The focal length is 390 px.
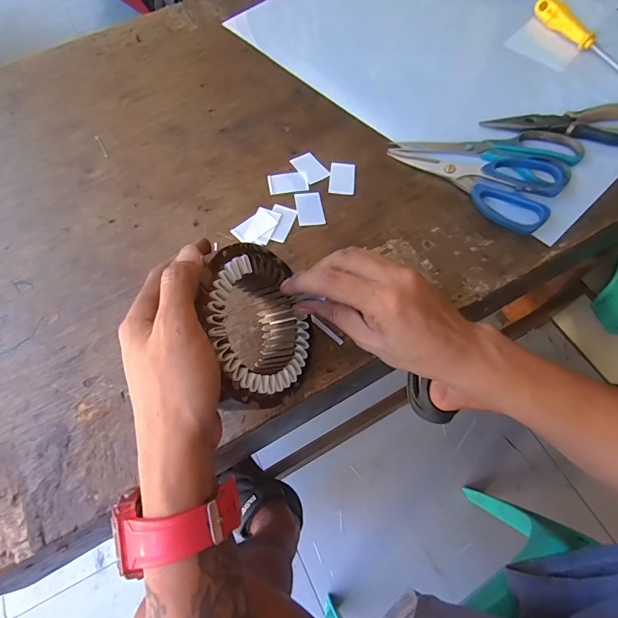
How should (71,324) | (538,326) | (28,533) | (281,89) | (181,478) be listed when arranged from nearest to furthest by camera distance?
(181,478) → (28,533) → (71,324) → (281,89) → (538,326)

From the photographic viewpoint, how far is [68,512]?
1.008ft

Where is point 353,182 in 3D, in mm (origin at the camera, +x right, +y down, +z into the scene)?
(50, -142, 435)

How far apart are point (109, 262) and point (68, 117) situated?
258mm

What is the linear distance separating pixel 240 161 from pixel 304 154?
77 millimetres

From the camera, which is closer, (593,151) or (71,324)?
(71,324)

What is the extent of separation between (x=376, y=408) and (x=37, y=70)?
0.796m

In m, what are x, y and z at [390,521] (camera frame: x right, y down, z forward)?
(0.184, 0.477, 0.871)

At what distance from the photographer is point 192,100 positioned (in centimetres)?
51.5

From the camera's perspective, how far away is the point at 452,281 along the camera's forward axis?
14.87 inches

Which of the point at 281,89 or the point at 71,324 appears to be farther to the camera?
the point at 281,89

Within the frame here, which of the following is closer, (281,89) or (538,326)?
(281,89)

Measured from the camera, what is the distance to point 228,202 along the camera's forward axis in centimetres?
43.4

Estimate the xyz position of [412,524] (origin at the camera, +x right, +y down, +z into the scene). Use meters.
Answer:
(0.230, 0.481, 0.864)

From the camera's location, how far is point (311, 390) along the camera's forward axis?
0.339 m

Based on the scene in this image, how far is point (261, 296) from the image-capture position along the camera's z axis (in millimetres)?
329

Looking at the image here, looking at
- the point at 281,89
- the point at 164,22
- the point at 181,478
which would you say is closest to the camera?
the point at 181,478

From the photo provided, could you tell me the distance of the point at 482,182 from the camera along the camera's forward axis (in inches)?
16.31

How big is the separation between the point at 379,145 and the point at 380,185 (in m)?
0.064

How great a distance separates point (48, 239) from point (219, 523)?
374 mm

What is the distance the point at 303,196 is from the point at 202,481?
31.2 cm

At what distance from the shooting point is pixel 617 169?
16.90 inches

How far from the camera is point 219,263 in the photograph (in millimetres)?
268
